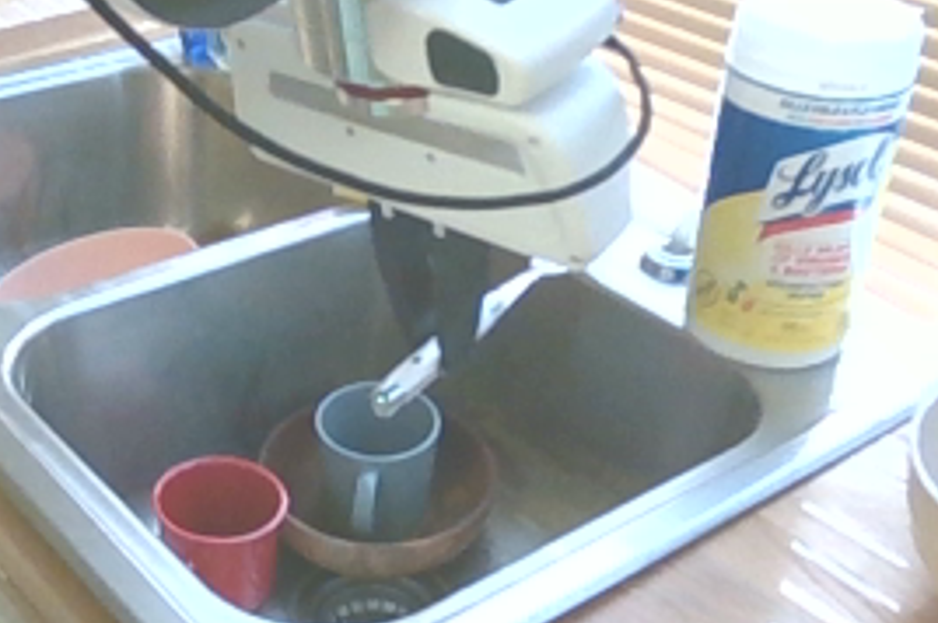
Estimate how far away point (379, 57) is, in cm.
51.6
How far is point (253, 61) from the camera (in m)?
0.610
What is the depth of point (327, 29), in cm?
52.1
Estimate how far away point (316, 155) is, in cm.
61.9
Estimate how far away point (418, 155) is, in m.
0.570
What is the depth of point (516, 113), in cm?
50.3
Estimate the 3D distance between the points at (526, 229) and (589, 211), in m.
0.037
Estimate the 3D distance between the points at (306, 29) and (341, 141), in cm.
7.5
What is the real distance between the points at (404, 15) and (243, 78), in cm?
14.2
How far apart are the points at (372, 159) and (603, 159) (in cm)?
11.6
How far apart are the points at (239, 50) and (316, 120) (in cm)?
4.8
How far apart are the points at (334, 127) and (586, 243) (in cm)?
13.3
